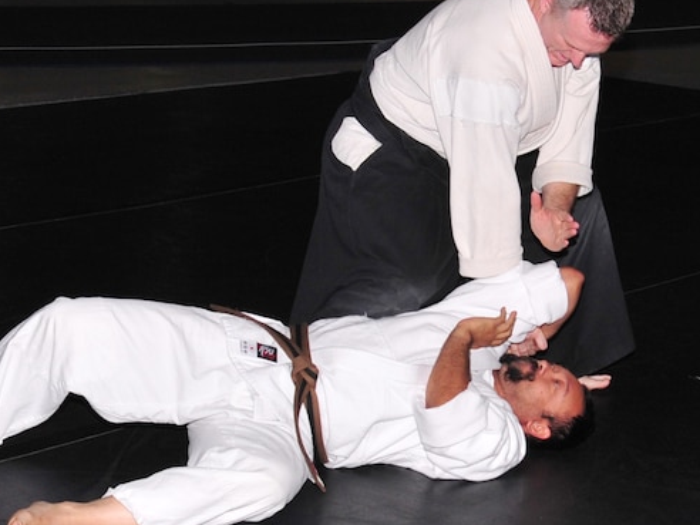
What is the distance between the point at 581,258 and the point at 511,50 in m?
1.21

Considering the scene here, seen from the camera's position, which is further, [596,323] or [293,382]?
[596,323]

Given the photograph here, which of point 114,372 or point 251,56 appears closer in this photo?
point 114,372

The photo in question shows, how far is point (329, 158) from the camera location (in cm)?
713

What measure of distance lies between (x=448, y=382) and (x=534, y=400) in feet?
1.62

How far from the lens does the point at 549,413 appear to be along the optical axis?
21.7 feet

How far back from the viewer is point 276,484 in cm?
595

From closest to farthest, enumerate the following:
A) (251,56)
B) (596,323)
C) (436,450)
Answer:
1. (436,450)
2. (596,323)
3. (251,56)

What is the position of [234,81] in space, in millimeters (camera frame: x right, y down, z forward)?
(-552, -860, 14433)

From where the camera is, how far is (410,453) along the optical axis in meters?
6.51

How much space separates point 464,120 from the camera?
623cm

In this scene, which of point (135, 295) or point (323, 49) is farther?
point (323, 49)

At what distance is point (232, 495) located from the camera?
5.87m

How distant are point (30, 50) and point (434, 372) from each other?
9.07 m

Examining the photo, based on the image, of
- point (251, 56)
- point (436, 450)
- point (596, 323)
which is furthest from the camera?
point (251, 56)

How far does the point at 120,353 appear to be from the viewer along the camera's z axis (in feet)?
20.9

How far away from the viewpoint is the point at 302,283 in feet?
23.8

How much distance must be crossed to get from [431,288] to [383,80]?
1.74 feet

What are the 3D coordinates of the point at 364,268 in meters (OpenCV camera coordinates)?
(0.03, 0.01, 7.05)

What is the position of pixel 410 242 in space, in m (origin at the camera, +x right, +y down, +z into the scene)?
(0.14, -0.05, 7.03)

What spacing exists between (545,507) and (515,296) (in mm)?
514

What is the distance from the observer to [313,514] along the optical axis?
618 centimetres

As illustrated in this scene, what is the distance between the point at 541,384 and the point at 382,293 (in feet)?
1.85
